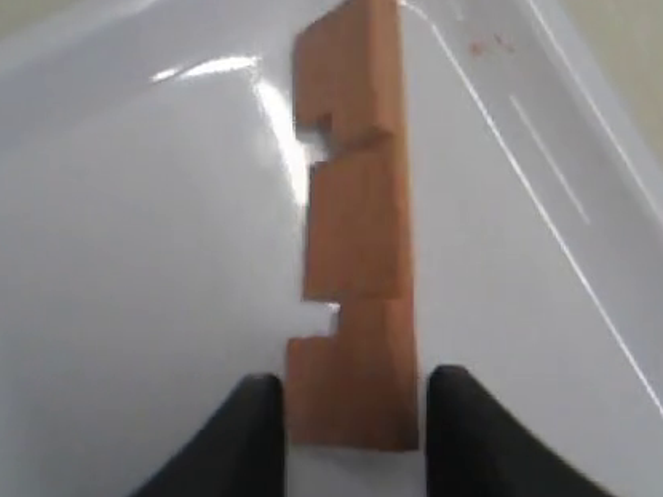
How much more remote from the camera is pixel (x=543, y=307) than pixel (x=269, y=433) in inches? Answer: 1.9 inches
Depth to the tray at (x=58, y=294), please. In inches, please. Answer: 5.6 inches
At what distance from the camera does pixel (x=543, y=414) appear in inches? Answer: 5.7 inches
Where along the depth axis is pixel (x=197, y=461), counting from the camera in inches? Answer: 3.5 inches
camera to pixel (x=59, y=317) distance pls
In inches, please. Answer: 5.6 inches
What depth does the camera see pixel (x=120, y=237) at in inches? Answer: 5.7 inches
